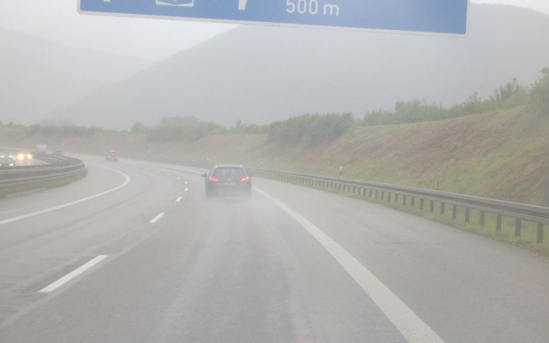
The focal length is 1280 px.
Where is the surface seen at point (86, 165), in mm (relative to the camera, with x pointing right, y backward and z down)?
(-5288, -36151, -179)

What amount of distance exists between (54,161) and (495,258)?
12.7 meters

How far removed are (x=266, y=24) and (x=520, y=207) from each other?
8844 mm

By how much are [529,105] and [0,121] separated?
1481 cm

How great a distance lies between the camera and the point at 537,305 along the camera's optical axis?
118 feet

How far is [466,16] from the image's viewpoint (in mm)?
36195

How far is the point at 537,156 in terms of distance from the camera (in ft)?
118

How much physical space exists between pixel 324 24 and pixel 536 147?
6.90 meters

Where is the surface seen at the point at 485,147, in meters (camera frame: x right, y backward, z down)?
(5.98, -36.30, -0.68)

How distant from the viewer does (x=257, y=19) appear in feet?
118

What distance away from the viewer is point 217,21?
119 feet

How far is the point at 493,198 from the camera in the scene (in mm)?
36143

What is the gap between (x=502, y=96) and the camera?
36.2 meters

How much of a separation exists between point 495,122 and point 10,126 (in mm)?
13605

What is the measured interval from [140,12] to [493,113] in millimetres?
10338

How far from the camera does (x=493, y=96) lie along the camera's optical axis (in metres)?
36.2

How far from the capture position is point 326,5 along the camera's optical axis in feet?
118

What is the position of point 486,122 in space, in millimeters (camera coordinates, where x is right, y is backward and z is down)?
(6025, -36315, -1378)
